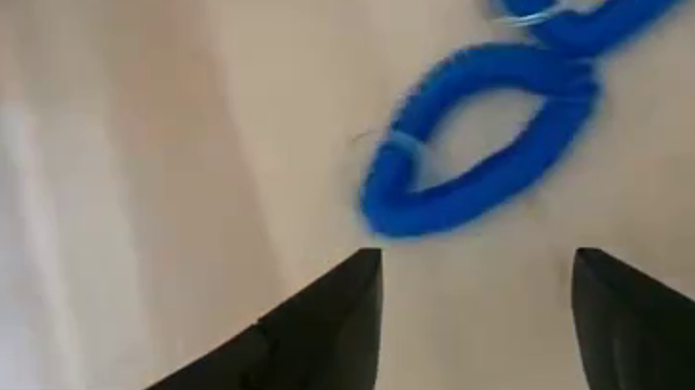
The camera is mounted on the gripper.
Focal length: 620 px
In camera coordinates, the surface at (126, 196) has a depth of 20.4 centimeters.
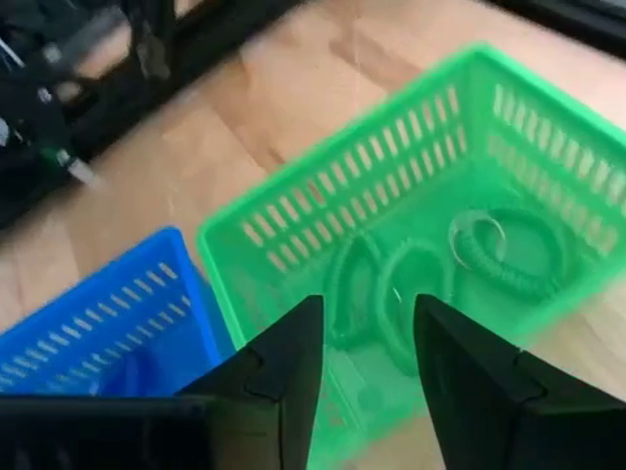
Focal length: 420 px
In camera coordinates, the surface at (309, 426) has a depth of 7.7 centimeters.
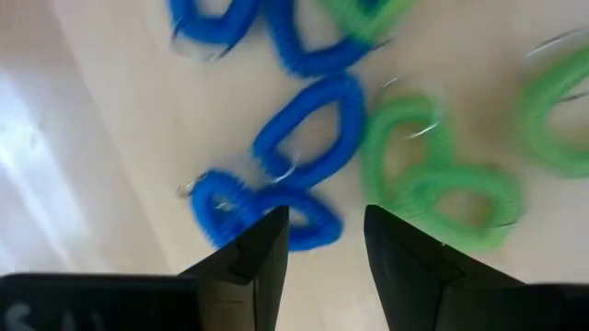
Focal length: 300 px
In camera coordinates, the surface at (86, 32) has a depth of 14.2 centimeters.
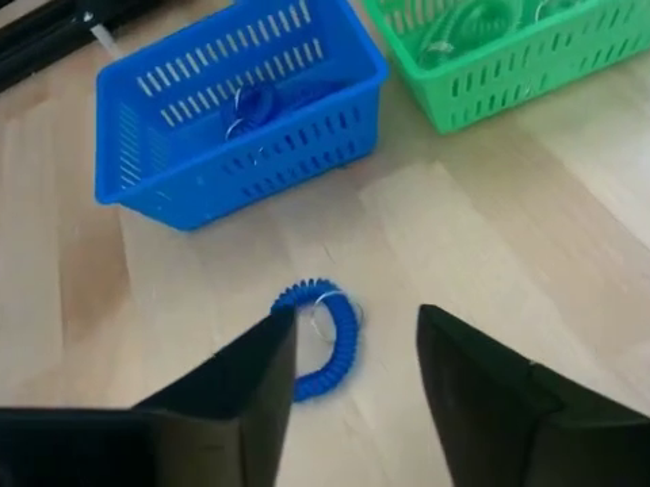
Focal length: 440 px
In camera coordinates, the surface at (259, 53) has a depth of 28.0 centimeters.
